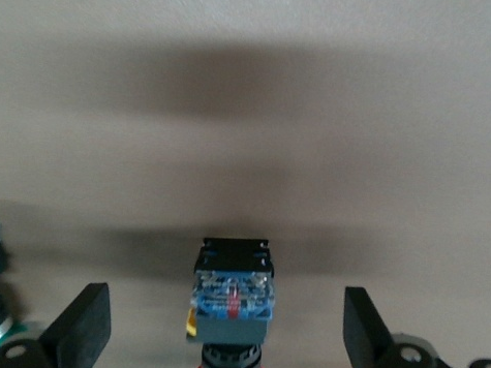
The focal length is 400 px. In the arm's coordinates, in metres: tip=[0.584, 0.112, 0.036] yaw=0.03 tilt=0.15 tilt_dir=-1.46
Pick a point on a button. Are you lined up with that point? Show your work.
Button: pixel (232, 298)
Where the gripper would land: (231, 282)
Gap right in the image ≈ 0.001 m
Gap up in the image ≈ -0.007 m
Image right, in the arm's axes = (cos(yaw), sin(yaw)) = (cos(0.03), sin(0.03)) = (1.000, 0.030)
Image up, in the arm's axes = (-sin(yaw), cos(yaw)) = (-0.030, 1.000)
Move = gap right × image right + gap up × image up = 0.001 × (1.000, 0.030) + (-0.007) × (-0.030, 1.000) = (0.001, -0.007) m
Target = tip + move = (0.584, 0.112) + (0.001, -0.007) = (0.585, 0.105) m
Distance to move = √(0.001² + (-0.007)²) = 0.007 m
Lined up (within 0.02 m)? 0.007 < 0.02, so yes
